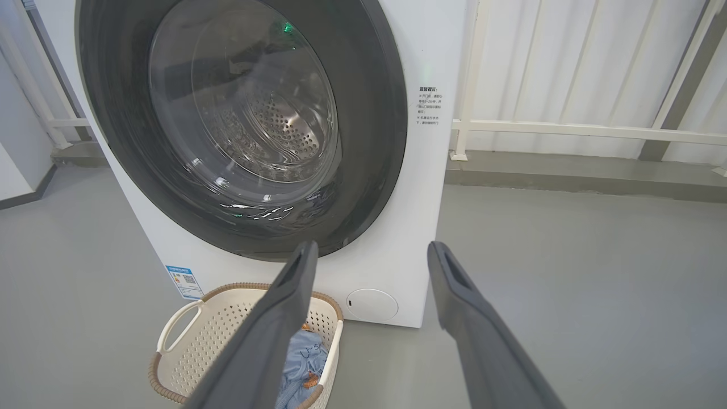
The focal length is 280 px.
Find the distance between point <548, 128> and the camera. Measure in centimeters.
112.7 cm.
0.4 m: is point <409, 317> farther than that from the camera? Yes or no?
Yes.
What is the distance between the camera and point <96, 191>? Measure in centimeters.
123.1 cm.
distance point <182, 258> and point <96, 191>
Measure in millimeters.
1055 mm.
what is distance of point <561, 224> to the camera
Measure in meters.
0.947 m.
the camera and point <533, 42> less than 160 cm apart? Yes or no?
Yes.
